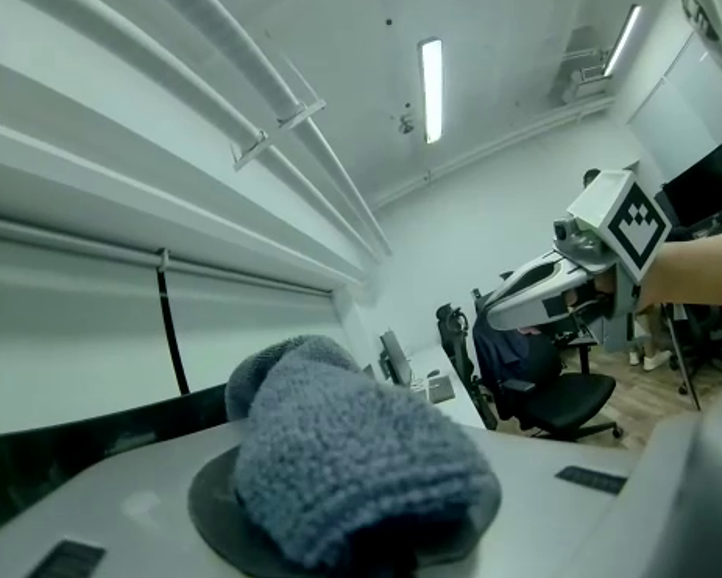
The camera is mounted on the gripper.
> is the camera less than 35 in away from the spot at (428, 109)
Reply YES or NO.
NO
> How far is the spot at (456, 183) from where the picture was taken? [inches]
Roughly 118.8 in from the viewpoint.
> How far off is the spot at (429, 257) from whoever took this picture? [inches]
117.7 in or so.
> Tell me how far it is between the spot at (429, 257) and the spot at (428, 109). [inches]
Roughly 66.9 in in a straight line.
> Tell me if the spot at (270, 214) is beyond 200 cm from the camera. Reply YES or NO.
NO
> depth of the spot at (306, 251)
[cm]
179.4 cm from the camera.
